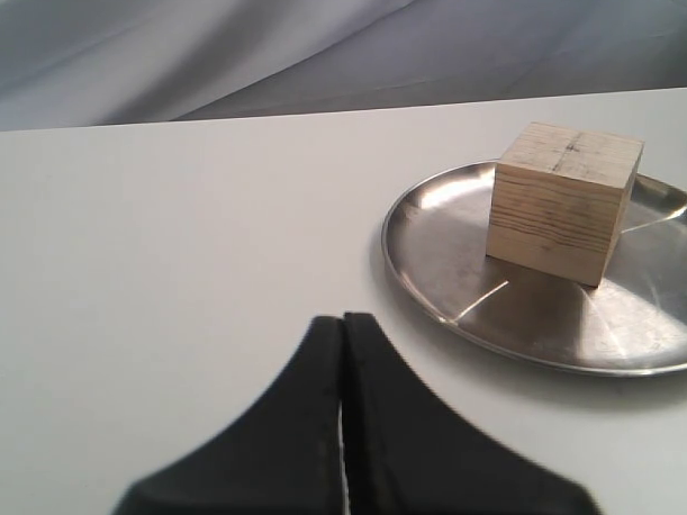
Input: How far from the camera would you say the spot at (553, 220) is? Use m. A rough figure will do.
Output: 0.36
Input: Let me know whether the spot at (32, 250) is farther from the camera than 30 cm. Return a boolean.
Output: true
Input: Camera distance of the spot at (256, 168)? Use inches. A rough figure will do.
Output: 21
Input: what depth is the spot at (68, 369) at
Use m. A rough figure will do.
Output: 0.35
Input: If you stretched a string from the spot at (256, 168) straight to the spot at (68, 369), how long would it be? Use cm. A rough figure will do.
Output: 26
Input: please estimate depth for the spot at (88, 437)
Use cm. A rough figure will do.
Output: 31
